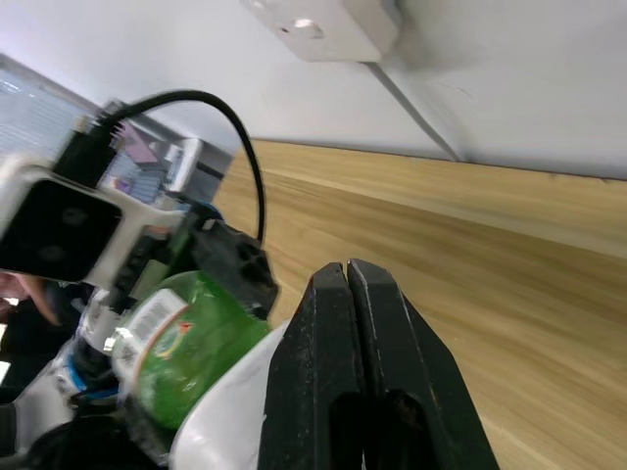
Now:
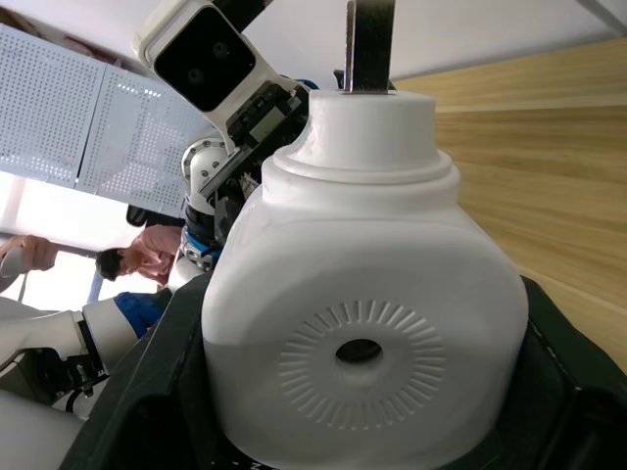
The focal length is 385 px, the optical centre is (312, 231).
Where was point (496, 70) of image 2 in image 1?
[366, 159]
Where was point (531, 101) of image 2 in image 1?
[391, 195]
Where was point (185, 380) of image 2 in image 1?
on the gripper
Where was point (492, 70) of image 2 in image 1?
[363, 158]
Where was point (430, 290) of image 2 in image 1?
out of view
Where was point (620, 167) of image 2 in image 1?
[449, 269]
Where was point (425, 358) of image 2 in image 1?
out of view
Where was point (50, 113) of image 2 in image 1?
out of view
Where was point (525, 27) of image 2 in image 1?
[390, 134]
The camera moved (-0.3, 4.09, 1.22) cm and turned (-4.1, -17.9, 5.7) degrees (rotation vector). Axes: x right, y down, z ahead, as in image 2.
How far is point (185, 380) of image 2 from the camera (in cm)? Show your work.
In image 1: it moves with the camera, so can't triangulate
Depth ≈ 6.1 cm
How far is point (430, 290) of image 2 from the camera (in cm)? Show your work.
In image 1: out of view, so can't triangulate
Depth ≈ 6.2 cm
